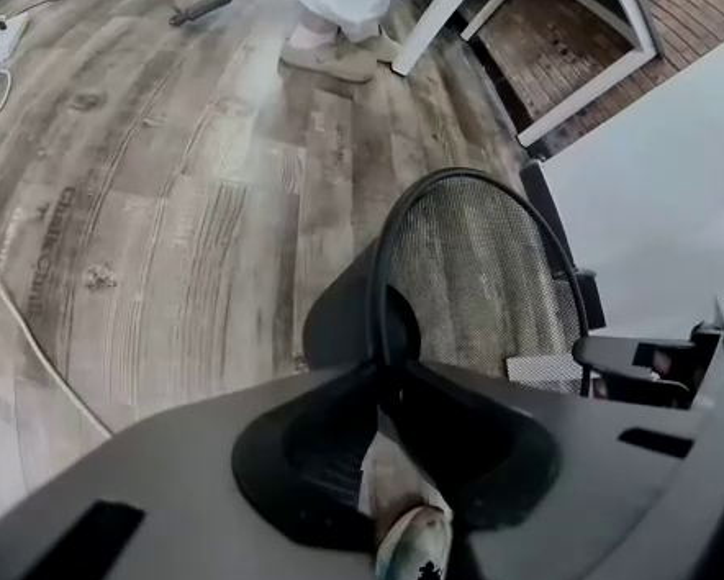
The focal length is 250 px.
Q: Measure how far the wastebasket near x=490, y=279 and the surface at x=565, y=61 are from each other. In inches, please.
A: 48.8 inches
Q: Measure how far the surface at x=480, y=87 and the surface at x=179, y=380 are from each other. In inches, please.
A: 62.3 inches
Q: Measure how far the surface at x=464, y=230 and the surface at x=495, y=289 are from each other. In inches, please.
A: 6.4 inches
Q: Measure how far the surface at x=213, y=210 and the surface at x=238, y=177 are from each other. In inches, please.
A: 2.7 inches
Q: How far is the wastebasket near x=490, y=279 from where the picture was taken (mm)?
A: 551 millimeters
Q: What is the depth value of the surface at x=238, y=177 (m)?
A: 0.352 meters
